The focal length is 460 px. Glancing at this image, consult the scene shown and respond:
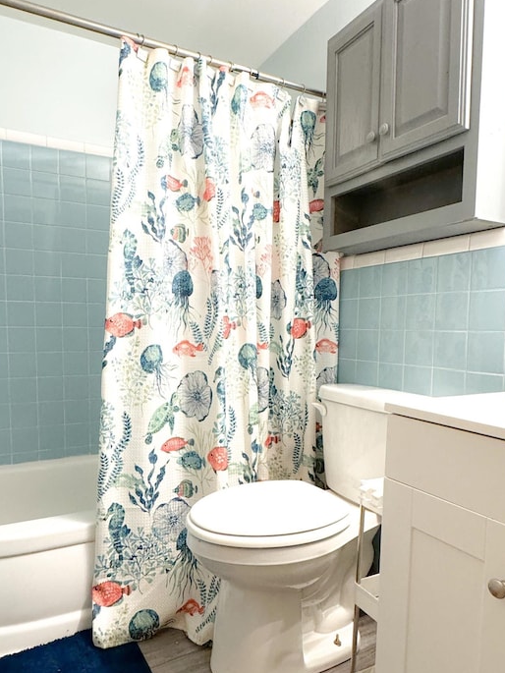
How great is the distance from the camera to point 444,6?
49.9 inches

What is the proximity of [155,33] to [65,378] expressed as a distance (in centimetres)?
162

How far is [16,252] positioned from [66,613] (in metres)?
1.45

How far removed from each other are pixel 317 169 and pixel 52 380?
146cm

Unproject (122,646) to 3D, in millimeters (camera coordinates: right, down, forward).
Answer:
(-414, 988, 1378)

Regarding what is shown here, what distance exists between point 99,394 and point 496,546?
1847 millimetres

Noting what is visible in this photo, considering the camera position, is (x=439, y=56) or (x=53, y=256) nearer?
(x=439, y=56)

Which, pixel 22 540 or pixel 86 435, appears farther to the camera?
pixel 86 435

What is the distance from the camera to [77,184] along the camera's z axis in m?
2.10

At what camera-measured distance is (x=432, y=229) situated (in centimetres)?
136

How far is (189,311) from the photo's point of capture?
1.51 metres

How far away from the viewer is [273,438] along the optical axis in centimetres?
173

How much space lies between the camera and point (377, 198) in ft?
5.72

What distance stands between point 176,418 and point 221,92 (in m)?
1.08

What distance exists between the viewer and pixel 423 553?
872 mm

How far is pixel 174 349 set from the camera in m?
1.49

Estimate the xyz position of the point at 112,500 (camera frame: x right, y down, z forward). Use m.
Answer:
(-0.44, 0.52, 1.39)

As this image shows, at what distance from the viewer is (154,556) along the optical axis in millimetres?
1450

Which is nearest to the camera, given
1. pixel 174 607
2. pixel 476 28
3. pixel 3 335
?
pixel 476 28

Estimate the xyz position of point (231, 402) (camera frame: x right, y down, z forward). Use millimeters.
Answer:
(-74, 229, 1558)

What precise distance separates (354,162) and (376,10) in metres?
0.42

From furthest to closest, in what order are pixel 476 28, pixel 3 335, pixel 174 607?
pixel 3 335 > pixel 174 607 > pixel 476 28
